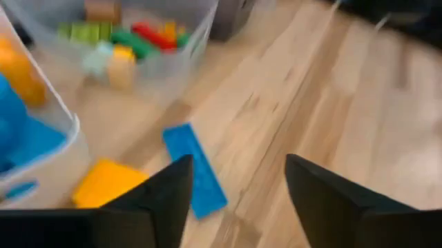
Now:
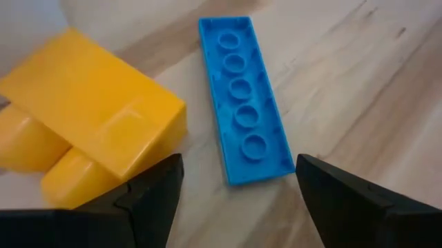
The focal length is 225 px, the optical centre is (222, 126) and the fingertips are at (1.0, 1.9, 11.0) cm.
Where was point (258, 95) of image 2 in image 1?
[202, 165]
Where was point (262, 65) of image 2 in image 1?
[201, 150]
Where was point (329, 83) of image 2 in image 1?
[241, 147]
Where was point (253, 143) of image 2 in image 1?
[204, 193]
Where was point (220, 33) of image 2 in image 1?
[175, 135]
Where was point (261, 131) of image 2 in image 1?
[207, 186]
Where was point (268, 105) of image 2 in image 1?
[209, 170]
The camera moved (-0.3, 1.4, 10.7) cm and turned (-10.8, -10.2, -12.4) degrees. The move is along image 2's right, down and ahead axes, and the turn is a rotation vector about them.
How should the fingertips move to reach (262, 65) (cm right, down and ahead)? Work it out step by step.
Match in image 1: (201, 150)
Lens distortion: small
Without the rotation = (201, 150) rotated by (10.8, 10.2, 12.4) degrees = (241, 107)
Disparity in y = 107 - 65 = 42 px
Pixels from centre = 107 - 126 = -19 px
Depth = (focal length * move down - pixels from centre * move ahead) / disparity = (225 * 1.4 - (-19) * 10.7) / 42 = (315 - (-203.3)) / 42 = 518.3 / 42 = 12.3 cm
Right of the camera = (x - centre x) * depth / focal length = (262 - 222) * 12.3 / 225 = 2.2 cm
Down from the camera = (y - centre y) * depth / focal length = (65 - 126) * 12.3 / 225 = -3.3 cm
From the fingertips = (right, down, depth) - fingertips = (2.2, -3.3, 12.3) - (1.0, 1.9, 11.0) = (1.2, -5.2, 1.3) cm
Between the fingers? no
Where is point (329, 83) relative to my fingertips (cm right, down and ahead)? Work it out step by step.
Match in image 1: (241, 147)
Lens distortion: small
Without the rotation = (241, 147) rotated by (10.8, 10.2, 12.4) degrees = (282, 113)
Disparity in x = 282 - 329 = -47 px
Pixels from centre = 282 - 222 = 60 px
Depth = (focal length * move right - pixels from centre * move ahead) / disparity = (225 * (-0.3) - 60 * 10.7) / (-47) = (-67.5 - 642) / (-47) = -709.5 / (-47) = 15.1 cm
Right of the camera = (x - centre x) * depth / focal length = (329 - 222) * 15.1 / 225 = 7.2 cm
Down from the camera = (y - centre y) * depth / focal length = (83 - 126) * 15.1 / 225 = -2.9 cm
From the fingertips = (right, down, depth) - fingertips = (7.2, -2.9, 15.1) - (1.0, 1.9, 11.0) = (6.2, -4.8, 4.1) cm
Between the fingers? no
